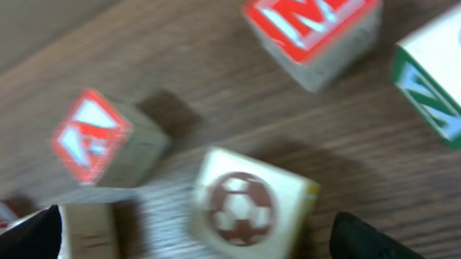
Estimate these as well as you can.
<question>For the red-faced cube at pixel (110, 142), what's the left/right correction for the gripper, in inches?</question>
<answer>left by 1.3 inches</answer>
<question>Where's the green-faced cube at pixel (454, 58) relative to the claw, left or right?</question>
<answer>right</answer>
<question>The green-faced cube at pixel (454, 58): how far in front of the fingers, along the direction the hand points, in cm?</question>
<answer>0.5 centimeters</answer>
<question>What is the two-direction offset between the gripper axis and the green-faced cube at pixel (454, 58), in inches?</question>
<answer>right by 2.5 inches, then up by 2.0 inches</answer>
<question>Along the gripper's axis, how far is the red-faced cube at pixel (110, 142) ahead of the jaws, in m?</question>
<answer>0.032 meters</answer>
